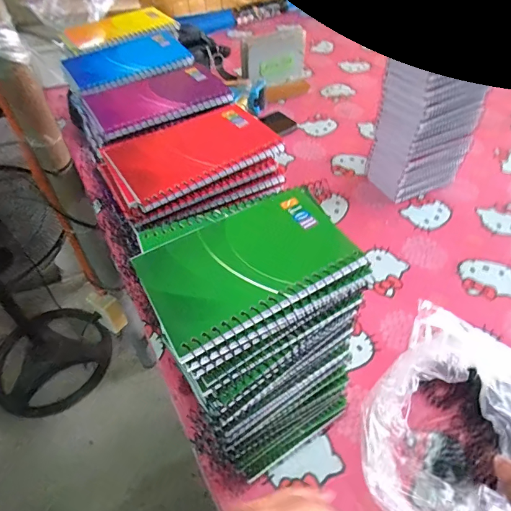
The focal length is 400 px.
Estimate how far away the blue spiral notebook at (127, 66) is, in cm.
46.2
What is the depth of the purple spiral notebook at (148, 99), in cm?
41.0
